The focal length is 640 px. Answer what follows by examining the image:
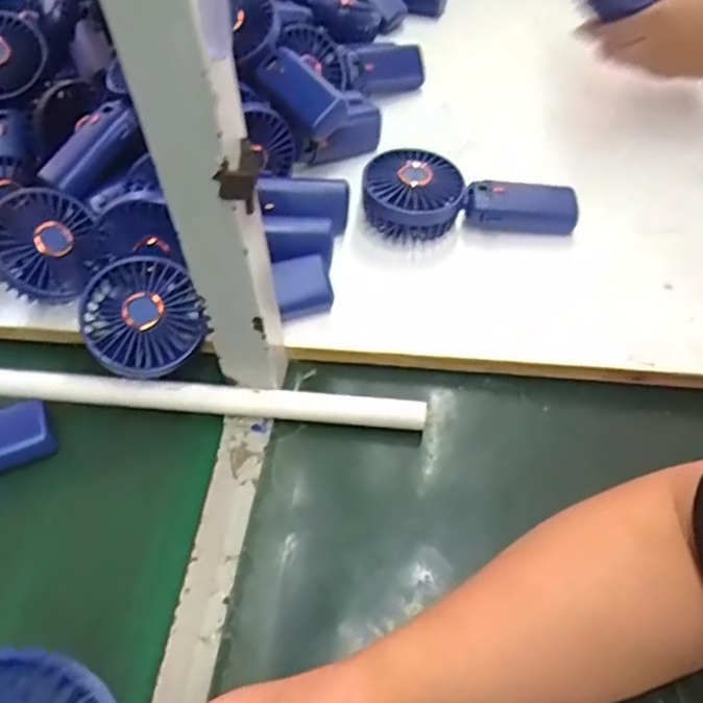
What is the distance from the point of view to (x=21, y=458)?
0.46 m

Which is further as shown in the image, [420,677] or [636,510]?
[636,510]

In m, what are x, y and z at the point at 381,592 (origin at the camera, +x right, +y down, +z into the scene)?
(0.019, 0.150, 0.400)

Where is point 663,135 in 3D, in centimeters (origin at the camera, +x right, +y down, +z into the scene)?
(29.9, -20.7, 61.4)

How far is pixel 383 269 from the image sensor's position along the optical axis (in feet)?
1.81

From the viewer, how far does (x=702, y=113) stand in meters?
0.64

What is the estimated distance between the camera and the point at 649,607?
32.8cm

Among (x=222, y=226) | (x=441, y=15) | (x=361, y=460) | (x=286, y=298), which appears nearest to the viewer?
(x=222, y=226)

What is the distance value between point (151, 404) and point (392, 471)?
0.18 metres

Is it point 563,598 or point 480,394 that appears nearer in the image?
point 563,598

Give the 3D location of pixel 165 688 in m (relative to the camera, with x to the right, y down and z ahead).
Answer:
(-0.108, 0.195, 0.372)

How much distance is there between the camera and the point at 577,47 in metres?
0.60

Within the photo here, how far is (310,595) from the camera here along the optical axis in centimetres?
39.3

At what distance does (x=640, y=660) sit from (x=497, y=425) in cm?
17.9

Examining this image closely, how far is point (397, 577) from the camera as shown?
1.333 feet

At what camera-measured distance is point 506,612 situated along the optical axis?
1.072 ft

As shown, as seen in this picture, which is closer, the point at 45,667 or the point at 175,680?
the point at 45,667

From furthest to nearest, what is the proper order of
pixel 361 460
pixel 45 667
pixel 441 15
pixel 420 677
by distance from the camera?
pixel 441 15 > pixel 361 460 > pixel 420 677 > pixel 45 667

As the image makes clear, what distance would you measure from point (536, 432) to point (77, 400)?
34.1cm

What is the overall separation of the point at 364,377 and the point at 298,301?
7.8 centimetres

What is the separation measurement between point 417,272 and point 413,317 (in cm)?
3.8

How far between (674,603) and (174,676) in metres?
0.28

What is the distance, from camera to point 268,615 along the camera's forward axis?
0.39m
